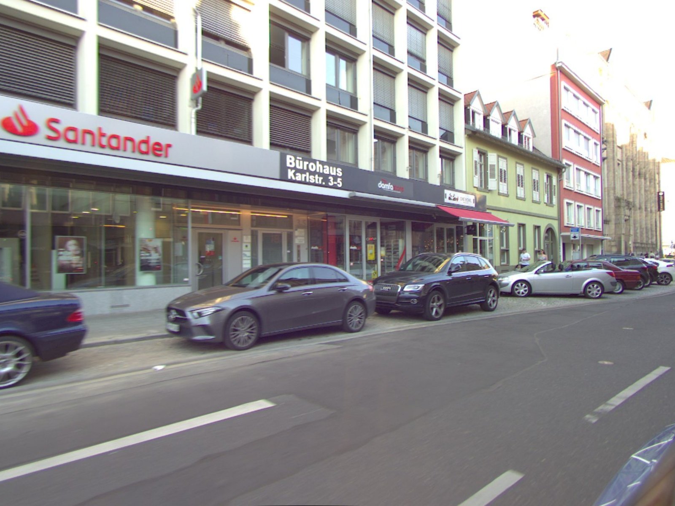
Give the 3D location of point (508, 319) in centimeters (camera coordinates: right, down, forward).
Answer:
(409, 156, 1045)

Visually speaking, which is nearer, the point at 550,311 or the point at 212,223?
the point at 550,311

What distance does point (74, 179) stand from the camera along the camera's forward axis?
9.40 metres

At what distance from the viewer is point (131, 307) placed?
34.0 feet

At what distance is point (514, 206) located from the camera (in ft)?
88.4

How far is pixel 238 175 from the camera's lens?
37.5 feet

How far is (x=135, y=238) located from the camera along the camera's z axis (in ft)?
36.0

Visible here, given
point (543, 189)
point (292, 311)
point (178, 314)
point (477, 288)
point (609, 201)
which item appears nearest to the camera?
point (178, 314)

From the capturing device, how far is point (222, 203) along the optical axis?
13185 mm

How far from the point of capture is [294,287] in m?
7.82

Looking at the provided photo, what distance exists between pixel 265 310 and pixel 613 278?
563 inches

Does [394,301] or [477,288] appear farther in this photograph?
[477,288]

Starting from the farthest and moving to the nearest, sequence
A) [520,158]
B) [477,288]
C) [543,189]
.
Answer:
[543,189] > [520,158] > [477,288]

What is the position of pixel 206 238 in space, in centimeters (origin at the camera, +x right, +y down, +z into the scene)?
(-418, -43, 1310)

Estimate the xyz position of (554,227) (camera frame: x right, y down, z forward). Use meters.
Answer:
(16.07, -1.80, 32.42)

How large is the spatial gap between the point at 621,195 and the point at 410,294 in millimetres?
43375

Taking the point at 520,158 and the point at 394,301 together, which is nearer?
the point at 394,301

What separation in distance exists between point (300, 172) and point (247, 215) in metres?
2.54

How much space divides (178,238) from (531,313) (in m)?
9.95

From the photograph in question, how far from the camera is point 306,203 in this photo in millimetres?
14702

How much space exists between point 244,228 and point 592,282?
12832mm

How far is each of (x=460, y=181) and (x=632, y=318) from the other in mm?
13508

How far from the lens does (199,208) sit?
14.0 metres
